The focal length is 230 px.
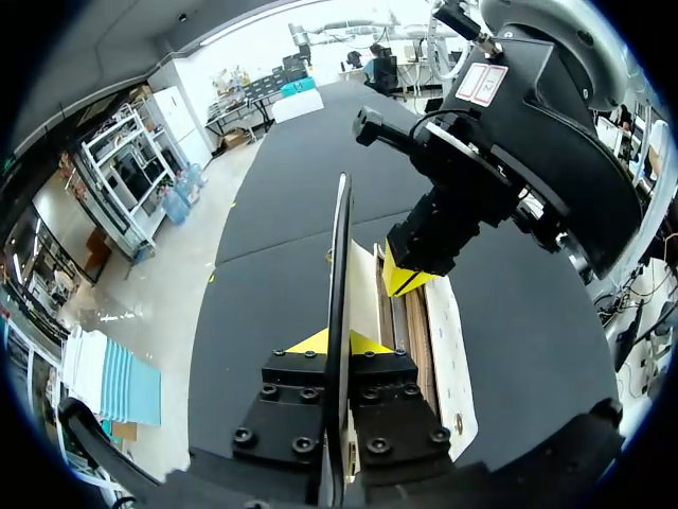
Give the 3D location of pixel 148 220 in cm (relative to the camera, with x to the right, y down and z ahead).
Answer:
(-290.3, -49.8, 249.3)

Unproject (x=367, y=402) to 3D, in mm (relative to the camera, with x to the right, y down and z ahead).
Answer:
(10, 51, 64)

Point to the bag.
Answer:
(440,351)

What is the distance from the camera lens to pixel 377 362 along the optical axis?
81 millimetres

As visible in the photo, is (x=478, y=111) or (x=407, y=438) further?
(x=478, y=111)

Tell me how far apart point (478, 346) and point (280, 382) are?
10.51 inches

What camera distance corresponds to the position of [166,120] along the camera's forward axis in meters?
2.52

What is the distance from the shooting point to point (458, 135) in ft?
0.28

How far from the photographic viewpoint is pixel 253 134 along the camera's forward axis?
412.9 centimetres

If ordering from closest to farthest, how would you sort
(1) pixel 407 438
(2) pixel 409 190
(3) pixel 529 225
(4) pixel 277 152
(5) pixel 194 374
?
(1) pixel 407 438 → (3) pixel 529 225 → (5) pixel 194 374 → (2) pixel 409 190 → (4) pixel 277 152

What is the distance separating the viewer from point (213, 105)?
12.043 feet

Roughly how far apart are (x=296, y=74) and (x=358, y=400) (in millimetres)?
5188

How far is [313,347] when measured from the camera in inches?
3.80

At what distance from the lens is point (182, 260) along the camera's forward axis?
6.470ft

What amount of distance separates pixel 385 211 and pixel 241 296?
0.32 m

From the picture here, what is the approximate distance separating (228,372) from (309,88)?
217.5cm

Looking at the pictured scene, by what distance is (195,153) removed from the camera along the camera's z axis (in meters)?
3.41

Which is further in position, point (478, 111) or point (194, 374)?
point (194, 374)
